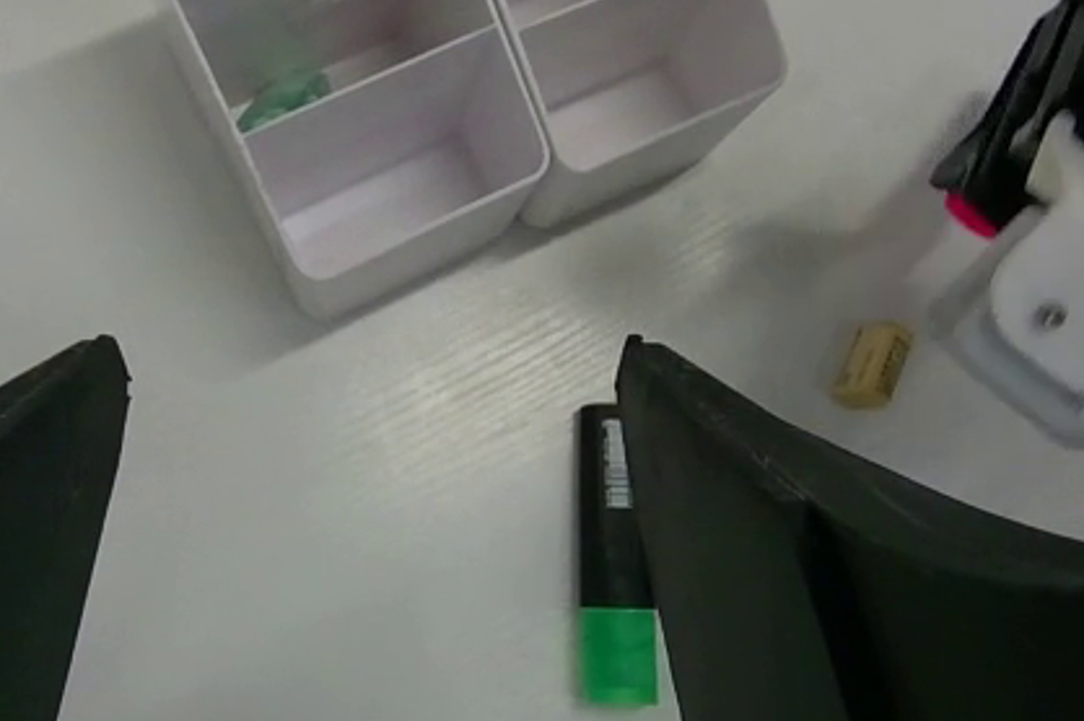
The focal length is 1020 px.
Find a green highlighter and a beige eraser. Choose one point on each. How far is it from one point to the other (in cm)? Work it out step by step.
Green highlighter: at (610, 571), depth ≈ 36.0 cm
Beige eraser: at (870, 361), depth ≈ 38.6 cm
Gap across the image ≈ 12.6 cm
Depth gap = 38.6 − 36.0 = 2.6 cm
Distance = √(gap across the image² + depth gap²) = √(12.6² + 2.6²) = 12.9 cm
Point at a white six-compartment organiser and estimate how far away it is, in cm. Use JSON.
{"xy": [431, 3], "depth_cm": 38.0}
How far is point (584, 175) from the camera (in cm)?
35.1
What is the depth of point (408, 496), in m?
0.376
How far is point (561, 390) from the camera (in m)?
0.392
